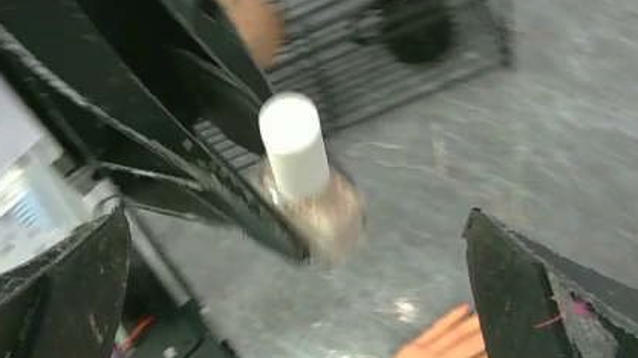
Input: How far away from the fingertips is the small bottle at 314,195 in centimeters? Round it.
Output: 3 cm in a straight line.
